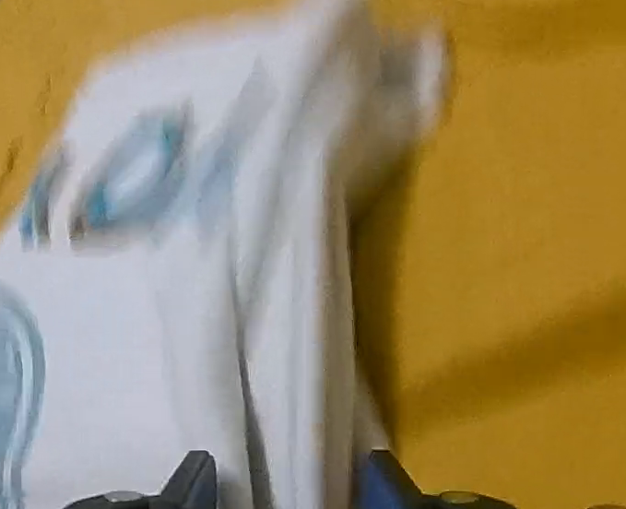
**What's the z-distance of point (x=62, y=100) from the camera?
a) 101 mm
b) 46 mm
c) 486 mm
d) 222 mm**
c

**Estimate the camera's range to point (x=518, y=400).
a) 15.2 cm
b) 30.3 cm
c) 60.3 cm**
a

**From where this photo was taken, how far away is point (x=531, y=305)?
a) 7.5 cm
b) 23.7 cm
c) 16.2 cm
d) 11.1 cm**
c

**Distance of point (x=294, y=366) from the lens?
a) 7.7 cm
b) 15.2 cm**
b

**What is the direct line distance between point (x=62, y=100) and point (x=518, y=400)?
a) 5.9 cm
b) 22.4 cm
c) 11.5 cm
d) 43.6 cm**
d

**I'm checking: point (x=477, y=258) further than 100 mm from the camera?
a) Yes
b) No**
a

